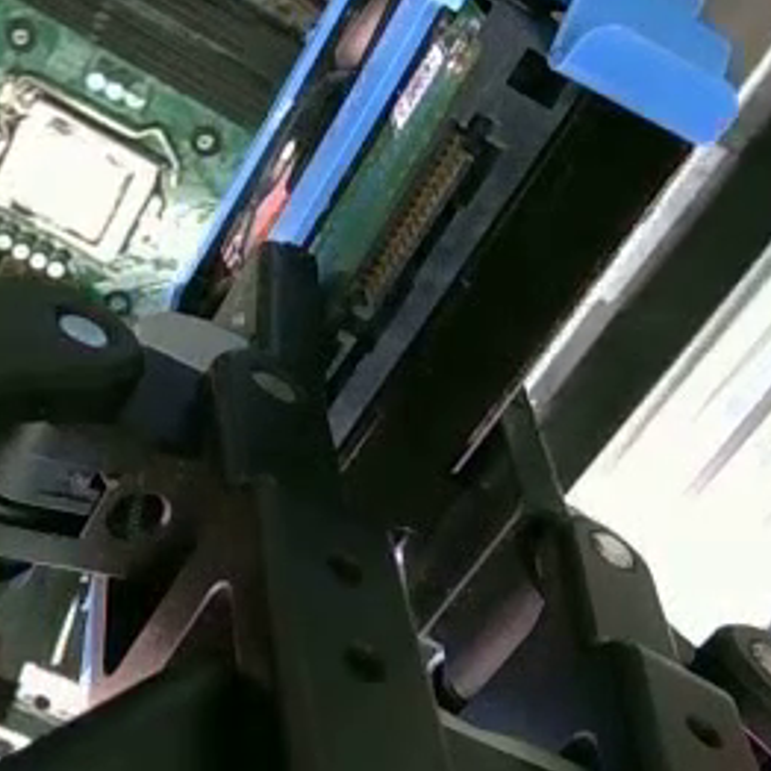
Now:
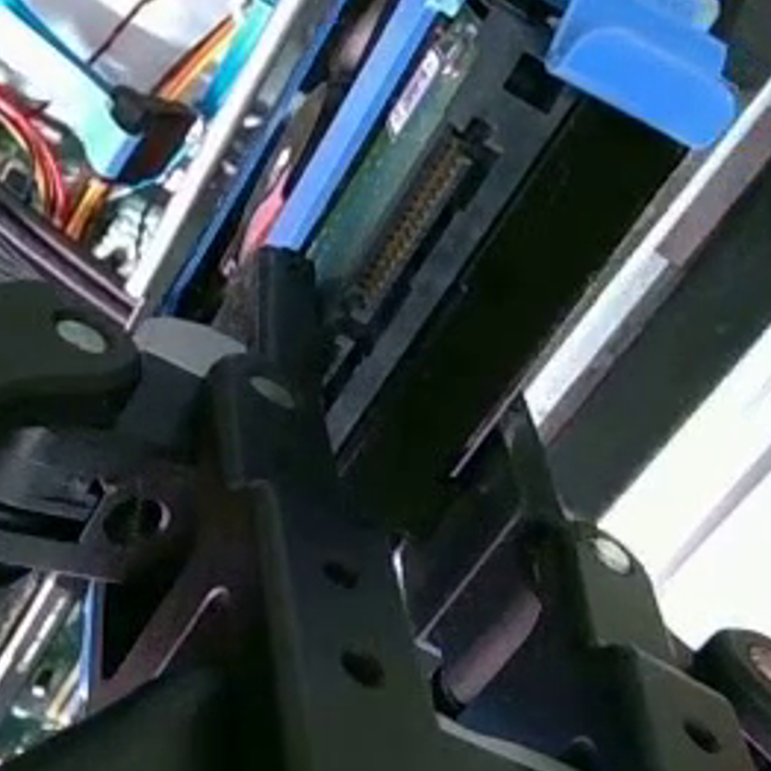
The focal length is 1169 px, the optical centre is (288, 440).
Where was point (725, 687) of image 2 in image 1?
on the gripper
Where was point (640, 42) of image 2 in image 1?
moved
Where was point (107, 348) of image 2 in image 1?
on the gripper
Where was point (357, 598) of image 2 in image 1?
on the gripper
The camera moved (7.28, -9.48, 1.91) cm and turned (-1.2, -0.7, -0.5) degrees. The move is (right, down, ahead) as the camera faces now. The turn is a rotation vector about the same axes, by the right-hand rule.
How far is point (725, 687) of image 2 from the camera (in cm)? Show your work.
In image 1: it moves with the camera, so can't triangulate
Depth ≈ 11.4 cm
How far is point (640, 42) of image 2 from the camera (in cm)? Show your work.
In image 1: it moved, so can't triangulate
Depth ≈ 10.9 cm
